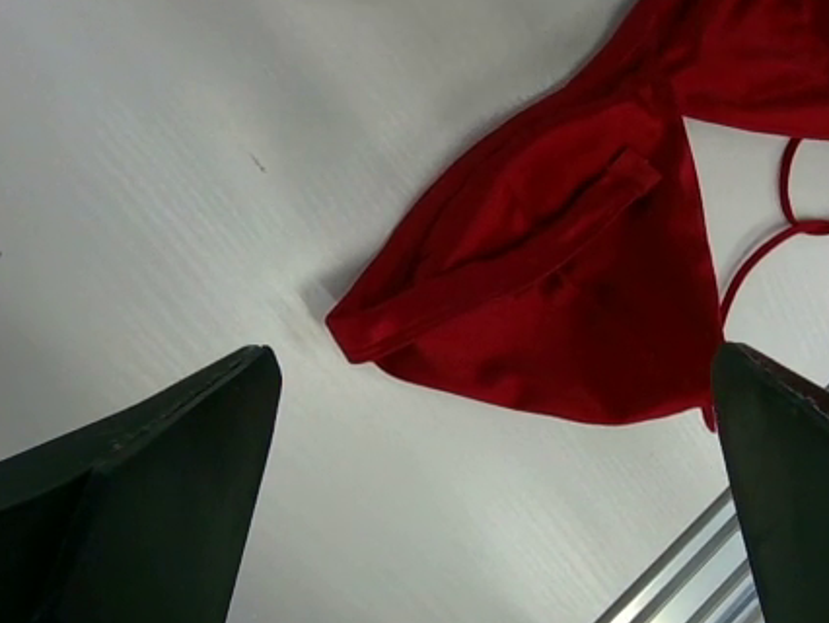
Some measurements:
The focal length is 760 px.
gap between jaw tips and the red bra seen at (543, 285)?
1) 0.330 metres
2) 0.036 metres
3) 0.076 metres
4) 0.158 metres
4)
